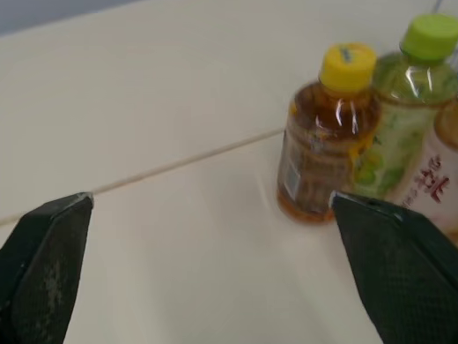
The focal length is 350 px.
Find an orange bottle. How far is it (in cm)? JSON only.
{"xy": [334, 115], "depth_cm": 24.5}
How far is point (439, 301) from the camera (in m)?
0.06
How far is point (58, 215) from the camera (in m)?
0.07
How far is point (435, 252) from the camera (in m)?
0.06
